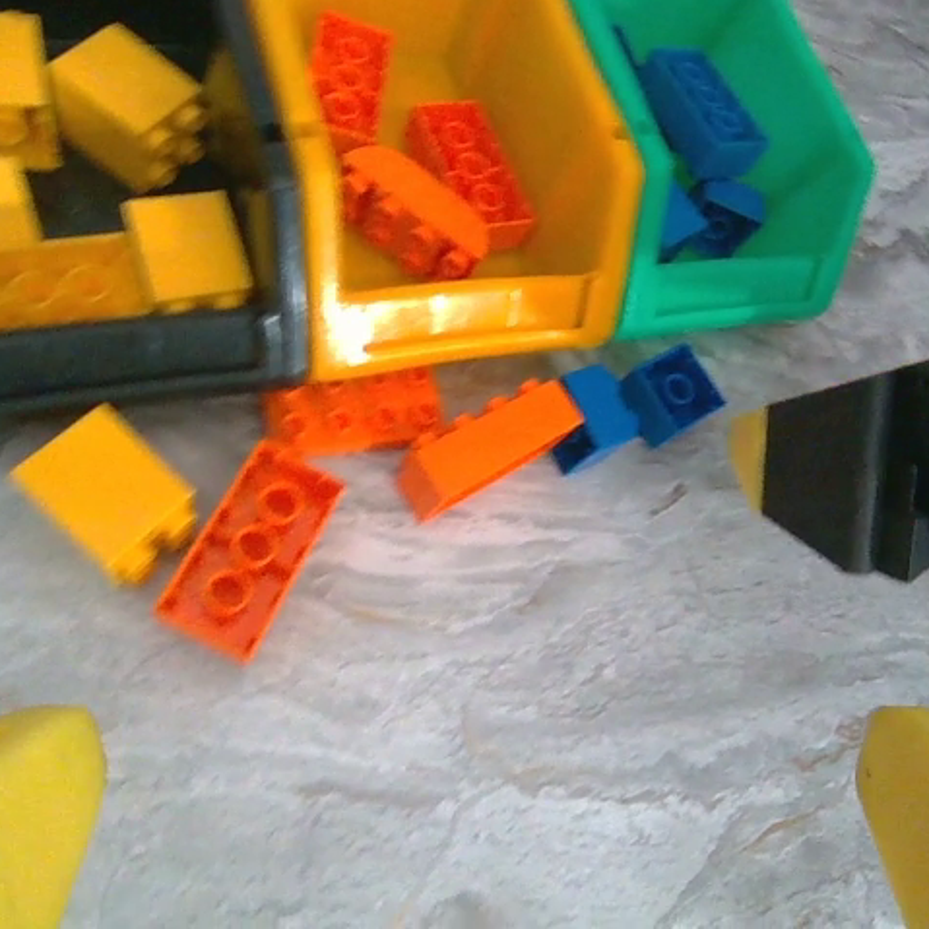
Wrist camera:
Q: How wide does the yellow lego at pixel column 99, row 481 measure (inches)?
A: 1.2 in
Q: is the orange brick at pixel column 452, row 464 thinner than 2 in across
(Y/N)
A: Y
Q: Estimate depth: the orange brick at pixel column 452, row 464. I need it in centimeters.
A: 25.6 cm
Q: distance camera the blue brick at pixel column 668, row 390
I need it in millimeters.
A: 309 mm
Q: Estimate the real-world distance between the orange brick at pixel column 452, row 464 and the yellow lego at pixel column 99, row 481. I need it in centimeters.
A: 10.8 cm
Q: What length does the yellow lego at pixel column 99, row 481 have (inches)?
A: 1.7 in
